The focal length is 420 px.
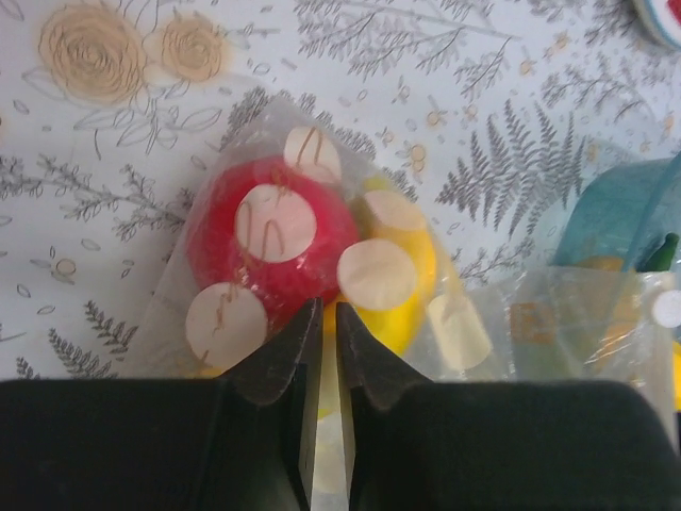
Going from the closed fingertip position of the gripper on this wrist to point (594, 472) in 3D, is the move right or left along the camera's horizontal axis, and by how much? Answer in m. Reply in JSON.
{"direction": "right", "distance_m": 0.020}

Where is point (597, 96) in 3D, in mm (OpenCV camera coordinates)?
(214, -131, 332)

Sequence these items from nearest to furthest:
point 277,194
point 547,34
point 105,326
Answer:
point 277,194 < point 105,326 < point 547,34

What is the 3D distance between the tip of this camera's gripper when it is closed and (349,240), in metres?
0.027

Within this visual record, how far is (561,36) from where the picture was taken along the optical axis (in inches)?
11.78

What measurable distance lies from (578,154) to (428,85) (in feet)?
0.540

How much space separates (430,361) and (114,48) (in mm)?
185

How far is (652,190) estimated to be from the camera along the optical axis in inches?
10.52

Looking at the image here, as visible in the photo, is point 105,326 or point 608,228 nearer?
point 105,326

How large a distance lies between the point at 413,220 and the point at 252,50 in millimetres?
119

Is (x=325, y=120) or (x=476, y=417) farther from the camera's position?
(x=325, y=120)

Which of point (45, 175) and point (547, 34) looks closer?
point (45, 175)

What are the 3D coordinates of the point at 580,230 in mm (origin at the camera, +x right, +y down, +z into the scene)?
(197, -23, 329)

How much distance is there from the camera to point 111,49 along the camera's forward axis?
0.177m

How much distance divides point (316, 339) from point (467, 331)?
0.074 metres

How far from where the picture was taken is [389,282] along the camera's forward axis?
0.481ft

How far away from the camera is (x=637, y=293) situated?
185mm

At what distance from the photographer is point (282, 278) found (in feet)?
0.467

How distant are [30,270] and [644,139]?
1.553 ft

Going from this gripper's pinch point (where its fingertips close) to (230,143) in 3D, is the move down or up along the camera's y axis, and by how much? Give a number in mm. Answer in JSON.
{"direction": "up", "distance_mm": 76}

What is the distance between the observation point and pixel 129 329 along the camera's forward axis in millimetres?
206

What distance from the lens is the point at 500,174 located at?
30.0 centimetres

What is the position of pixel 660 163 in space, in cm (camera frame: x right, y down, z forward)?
(23.2, -6.8, 29.2)

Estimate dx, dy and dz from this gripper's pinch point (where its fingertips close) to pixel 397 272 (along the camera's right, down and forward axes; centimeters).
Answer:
(2.5, -1.3, 0.0)

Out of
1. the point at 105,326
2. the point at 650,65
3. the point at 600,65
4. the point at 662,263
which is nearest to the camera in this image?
the point at 105,326

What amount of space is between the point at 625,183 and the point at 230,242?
292 mm

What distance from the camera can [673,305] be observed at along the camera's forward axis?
0.176m
